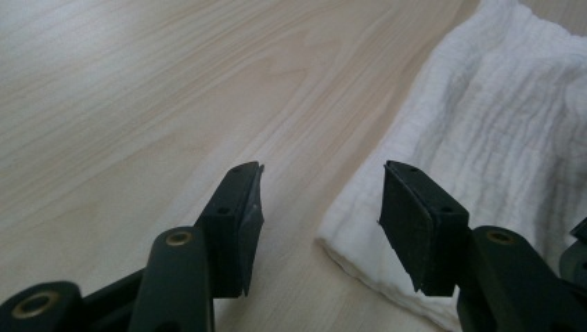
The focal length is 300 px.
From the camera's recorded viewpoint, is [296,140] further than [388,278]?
Yes

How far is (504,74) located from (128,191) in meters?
0.250

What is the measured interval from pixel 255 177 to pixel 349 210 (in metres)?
0.066

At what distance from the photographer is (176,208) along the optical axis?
0.133 metres

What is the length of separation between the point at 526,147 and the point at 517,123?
0.017 meters

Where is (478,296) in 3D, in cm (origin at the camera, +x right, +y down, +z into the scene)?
(4.0, 2.9, 6.5)

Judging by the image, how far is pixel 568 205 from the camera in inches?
6.67

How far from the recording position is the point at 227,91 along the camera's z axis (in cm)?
16.8

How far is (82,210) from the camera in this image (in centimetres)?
12.5

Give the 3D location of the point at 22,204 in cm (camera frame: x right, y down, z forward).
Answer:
(-11.0, 1.5, 12.2)

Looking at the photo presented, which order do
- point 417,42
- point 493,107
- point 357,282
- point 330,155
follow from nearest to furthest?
point 357,282 → point 330,155 → point 493,107 → point 417,42

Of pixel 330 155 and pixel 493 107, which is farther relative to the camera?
pixel 493 107

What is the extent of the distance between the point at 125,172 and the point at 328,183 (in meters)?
0.096

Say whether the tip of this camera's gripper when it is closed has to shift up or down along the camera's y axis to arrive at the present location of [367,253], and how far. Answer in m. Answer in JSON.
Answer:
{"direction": "down", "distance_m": 0.032}

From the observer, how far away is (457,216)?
0.069 m

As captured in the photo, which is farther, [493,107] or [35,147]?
[493,107]

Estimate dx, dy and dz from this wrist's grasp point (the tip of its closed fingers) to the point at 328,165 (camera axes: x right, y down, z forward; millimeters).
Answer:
(9, -8, 45)

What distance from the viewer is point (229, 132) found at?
15.6 cm

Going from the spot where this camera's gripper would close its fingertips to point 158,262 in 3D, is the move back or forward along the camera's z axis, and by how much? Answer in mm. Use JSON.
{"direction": "back", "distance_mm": 52}

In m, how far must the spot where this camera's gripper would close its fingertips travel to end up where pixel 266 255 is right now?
0.042

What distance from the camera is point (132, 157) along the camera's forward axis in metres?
0.140

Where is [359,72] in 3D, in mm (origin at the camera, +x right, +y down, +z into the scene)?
(43, -61, 196)

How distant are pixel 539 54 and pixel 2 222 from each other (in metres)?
0.339

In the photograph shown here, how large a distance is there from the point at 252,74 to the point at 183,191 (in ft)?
0.268

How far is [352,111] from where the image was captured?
179 mm

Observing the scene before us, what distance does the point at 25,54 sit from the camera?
154 mm

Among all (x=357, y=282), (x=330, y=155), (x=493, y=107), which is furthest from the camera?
(x=493, y=107)
